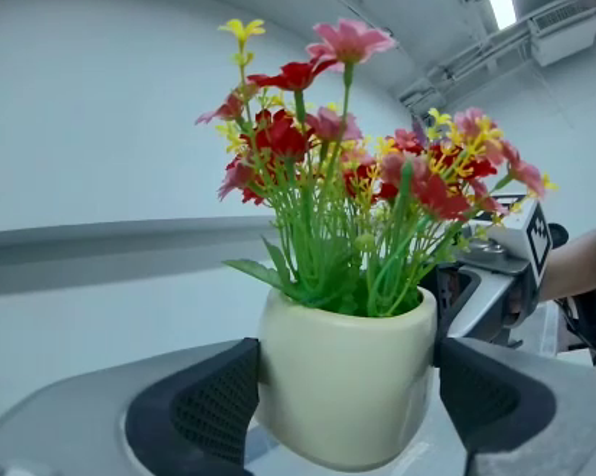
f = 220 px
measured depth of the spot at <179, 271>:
0.81 meters
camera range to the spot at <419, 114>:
2.59 meters
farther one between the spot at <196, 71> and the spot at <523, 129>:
the spot at <523, 129>
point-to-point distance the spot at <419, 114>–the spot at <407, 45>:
1.13 meters
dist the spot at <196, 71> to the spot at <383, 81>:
2.08 meters
